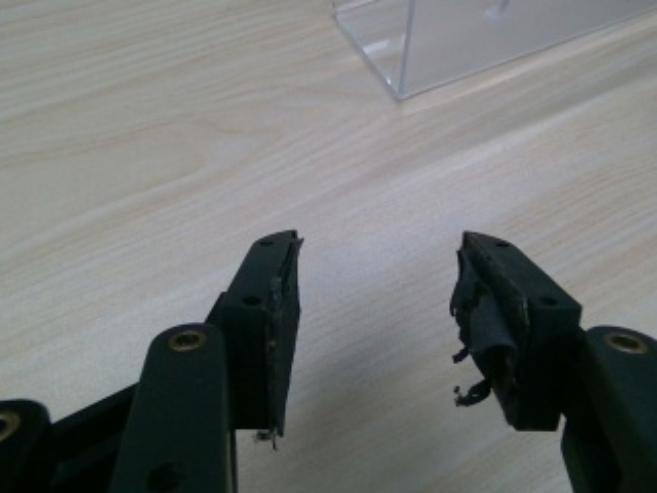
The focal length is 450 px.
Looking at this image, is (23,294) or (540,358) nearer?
(540,358)

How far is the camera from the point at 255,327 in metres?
0.074

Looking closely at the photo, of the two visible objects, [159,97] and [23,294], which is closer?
[23,294]

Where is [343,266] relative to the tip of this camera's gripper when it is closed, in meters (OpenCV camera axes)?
(-0.008, -0.001, 0.035)

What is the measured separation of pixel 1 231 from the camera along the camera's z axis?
160 millimetres

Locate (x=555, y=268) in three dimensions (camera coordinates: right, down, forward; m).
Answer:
(0.075, 0.007, 0.144)

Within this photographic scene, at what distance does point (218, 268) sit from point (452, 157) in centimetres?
9.5

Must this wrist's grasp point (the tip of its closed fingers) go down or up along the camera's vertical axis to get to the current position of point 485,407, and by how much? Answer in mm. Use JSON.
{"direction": "down", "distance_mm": 38}

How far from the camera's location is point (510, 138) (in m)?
0.171

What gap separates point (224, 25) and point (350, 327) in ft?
0.517

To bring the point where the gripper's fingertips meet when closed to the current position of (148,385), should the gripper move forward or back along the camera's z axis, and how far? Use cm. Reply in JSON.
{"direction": "back", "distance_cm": 5.3}

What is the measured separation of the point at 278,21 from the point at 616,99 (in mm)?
152

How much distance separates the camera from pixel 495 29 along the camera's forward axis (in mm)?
192

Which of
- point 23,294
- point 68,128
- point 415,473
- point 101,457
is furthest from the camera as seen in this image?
point 68,128

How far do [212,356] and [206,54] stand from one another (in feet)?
0.569

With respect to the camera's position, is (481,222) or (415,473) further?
(481,222)

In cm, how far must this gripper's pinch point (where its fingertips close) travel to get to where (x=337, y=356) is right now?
3.4

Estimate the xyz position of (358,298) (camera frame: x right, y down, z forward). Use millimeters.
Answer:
(10, 17, 142)

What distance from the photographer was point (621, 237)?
14.8 cm

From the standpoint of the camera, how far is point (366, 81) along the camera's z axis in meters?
0.189

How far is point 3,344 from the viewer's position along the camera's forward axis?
140 mm

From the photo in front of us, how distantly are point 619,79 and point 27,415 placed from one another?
0.738 feet

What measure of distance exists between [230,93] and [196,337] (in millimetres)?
143

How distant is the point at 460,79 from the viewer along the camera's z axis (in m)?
0.187

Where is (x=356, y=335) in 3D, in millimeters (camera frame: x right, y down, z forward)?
(9, 27, 136)

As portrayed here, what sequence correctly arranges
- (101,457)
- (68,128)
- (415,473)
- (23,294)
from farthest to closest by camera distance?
(68,128)
(23,294)
(415,473)
(101,457)

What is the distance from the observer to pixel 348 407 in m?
0.126
